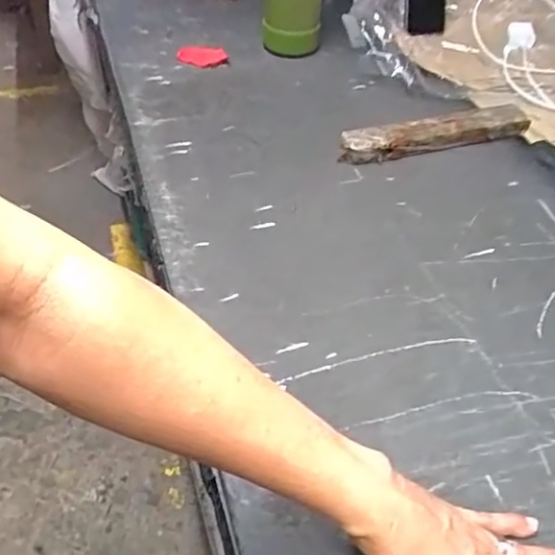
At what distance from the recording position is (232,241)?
64.1cm

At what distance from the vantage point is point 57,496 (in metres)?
1.313

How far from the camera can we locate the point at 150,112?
2.683 ft

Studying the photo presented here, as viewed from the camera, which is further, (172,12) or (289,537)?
(172,12)

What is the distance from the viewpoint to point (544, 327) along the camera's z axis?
1.909ft

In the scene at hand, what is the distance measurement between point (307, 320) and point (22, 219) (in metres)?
0.340

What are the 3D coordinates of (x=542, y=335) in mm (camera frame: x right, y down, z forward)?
(264, 58, 575)

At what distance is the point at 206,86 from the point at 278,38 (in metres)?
0.172

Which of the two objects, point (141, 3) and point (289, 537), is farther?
point (141, 3)

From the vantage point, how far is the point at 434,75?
932 millimetres

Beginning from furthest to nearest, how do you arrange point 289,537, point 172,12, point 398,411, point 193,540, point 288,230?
1. point 193,540
2. point 172,12
3. point 288,230
4. point 398,411
5. point 289,537

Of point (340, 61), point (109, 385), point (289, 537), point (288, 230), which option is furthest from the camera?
point (340, 61)

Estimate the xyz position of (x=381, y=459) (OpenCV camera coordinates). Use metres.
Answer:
(0.066, 0.115, 0.367)

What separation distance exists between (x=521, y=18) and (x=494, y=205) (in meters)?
0.554

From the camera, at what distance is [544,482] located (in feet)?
1.528

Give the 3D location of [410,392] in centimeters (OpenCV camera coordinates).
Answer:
(11.9, 10.2, 51.7)

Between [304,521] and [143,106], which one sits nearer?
[304,521]

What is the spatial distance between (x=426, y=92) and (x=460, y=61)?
0.656ft

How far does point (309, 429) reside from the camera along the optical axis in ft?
1.111

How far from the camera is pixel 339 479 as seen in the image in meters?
0.334

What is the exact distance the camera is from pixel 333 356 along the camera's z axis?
1.765 ft

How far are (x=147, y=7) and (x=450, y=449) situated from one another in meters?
0.994

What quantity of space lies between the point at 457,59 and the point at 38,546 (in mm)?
1298
